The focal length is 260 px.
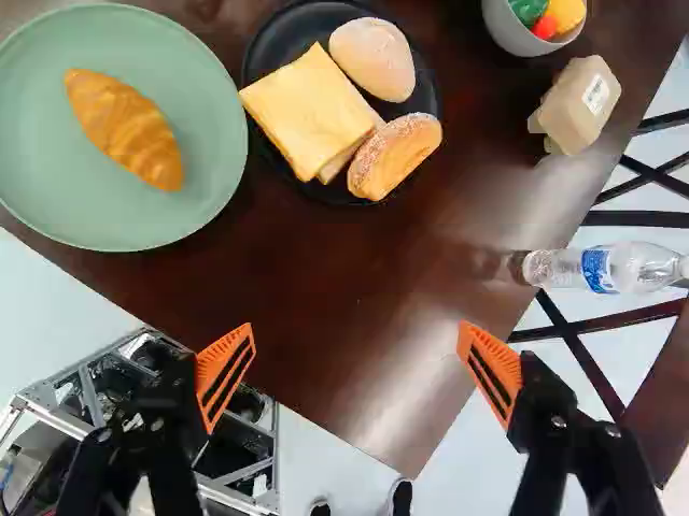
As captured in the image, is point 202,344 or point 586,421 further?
point 202,344

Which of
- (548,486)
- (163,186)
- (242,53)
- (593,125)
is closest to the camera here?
(548,486)

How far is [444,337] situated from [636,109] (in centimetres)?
59.8

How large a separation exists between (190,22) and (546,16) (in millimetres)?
455

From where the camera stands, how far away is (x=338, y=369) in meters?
0.35

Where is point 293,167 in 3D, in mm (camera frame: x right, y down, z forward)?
(-71, -116, 294)

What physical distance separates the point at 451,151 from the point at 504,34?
17.5 centimetres

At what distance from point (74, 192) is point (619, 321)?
0.91 meters

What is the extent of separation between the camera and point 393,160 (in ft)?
0.97

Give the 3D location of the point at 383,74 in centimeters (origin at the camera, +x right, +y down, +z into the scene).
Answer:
(3.4, -23.0, 30.3)

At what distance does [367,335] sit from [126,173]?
340 mm

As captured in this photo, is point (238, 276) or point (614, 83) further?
point (614, 83)

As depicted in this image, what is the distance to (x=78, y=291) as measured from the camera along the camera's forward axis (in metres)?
0.84

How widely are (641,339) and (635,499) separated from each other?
7.859 ft

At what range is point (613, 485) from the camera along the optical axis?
8.2cm

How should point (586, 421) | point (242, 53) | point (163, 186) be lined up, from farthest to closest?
1. point (242, 53)
2. point (163, 186)
3. point (586, 421)

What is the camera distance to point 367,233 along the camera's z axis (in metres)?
0.35

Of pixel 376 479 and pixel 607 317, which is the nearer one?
pixel 607 317

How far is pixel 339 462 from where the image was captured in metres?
1.16

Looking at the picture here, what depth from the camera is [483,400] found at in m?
1.30

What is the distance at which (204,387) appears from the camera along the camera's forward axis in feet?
0.40

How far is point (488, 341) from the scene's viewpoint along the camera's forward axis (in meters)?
0.15

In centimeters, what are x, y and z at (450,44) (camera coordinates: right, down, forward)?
(14.0, -33.0, 37.2)
